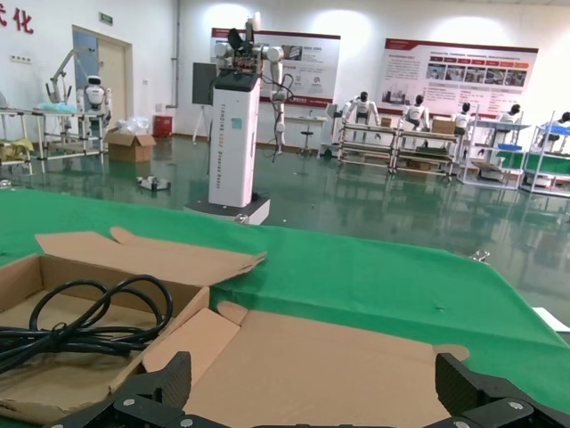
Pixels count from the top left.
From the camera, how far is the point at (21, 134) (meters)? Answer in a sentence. Seen from the camera, the point at (21, 134) lies at a depth of 4.312 meters.
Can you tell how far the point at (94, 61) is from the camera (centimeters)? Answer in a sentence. Seen from the camera, the point at (94, 61) lies at a depth of 550.7 centimeters.
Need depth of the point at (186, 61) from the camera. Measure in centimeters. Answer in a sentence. From the viewpoint of this photo, the point at (186, 61) is 678.4 centimeters away.
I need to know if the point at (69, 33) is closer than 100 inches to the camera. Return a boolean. False
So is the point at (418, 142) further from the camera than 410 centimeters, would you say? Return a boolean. True
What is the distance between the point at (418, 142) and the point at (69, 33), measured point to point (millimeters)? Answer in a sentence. The estimated distance from the point at (69, 33) to the point at (418, 142) is 5628 millimeters.
